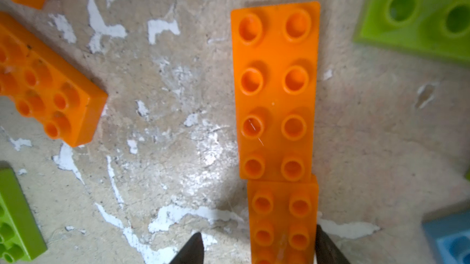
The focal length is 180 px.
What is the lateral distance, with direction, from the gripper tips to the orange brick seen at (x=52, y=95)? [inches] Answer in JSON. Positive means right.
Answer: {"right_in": -3.9}
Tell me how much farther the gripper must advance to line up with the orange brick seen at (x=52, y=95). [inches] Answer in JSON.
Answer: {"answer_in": 0.9}
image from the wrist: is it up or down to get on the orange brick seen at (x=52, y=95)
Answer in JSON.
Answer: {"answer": "up"}
